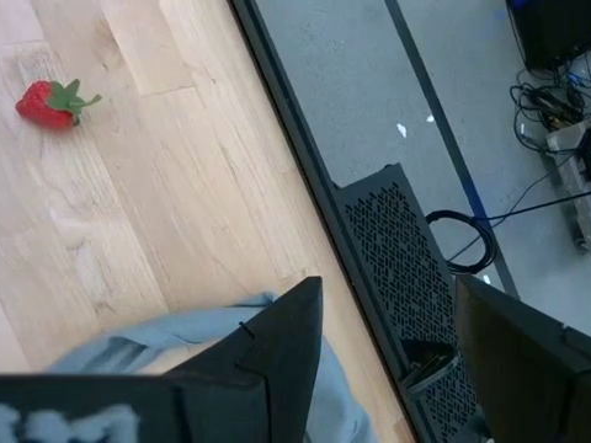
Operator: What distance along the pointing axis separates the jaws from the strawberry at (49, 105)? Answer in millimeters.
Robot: 199 mm
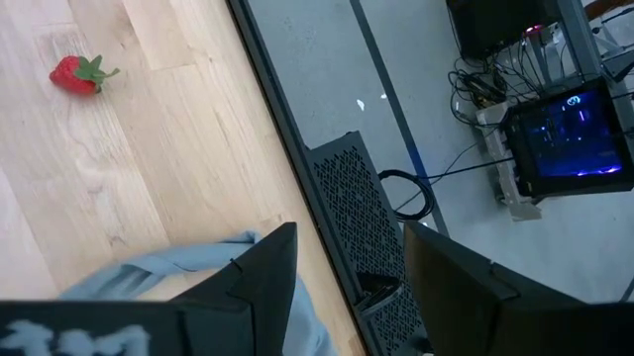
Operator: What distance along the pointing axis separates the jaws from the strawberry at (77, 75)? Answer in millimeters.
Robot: 198 mm
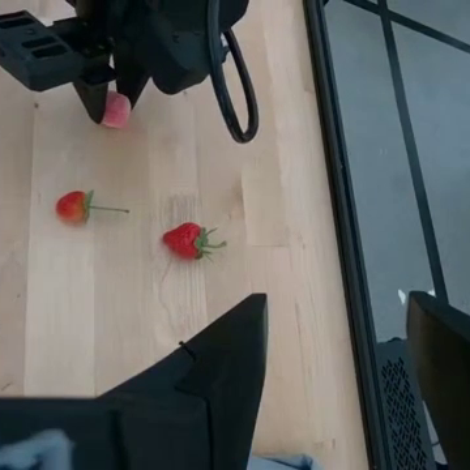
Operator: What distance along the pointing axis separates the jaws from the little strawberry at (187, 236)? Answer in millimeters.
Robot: 250 mm
